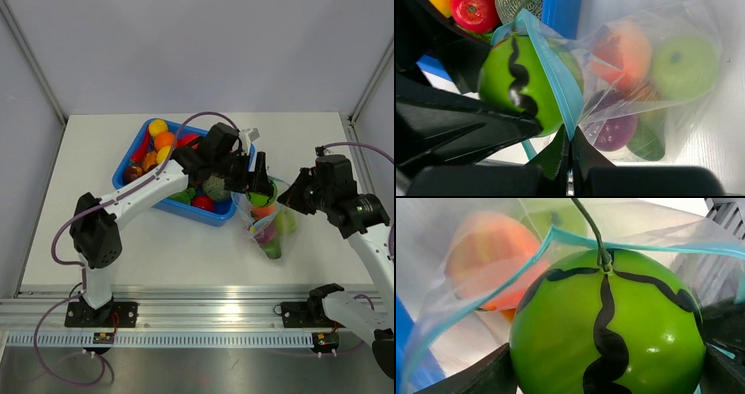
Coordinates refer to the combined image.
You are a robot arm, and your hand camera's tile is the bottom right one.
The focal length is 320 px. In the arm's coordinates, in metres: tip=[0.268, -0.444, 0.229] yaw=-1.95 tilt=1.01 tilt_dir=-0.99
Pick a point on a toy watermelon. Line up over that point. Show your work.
Toy watermelon: at (607, 355)
Spot straight below the gripper: (611, 350)
Offset right in the image ≈ -0.028 m
Offset up in the image ≈ 0.008 m
Image right, in the arm's axes = (cos(yaw), sin(yaw)) = (cos(-1.95), sin(-1.95)) = (-0.370, -0.929)
Image up, in the arm's axes = (-sin(yaw), cos(yaw)) = (0.929, -0.370)
Move = offset right × image right + offset up × image up = -0.028 × (-0.370, -0.929) + 0.008 × (0.929, -0.370) = (0.018, 0.023) m
Goal = tip + move = (0.268, -0.444) + (0.018, 0.023) = (0.286, -0.421) m
Length of the move = √(0.018² + 0.023²) = 0.029 m
Lined up to begin with (within 0.02 m)? 0.029 ≥ 0.02, so no
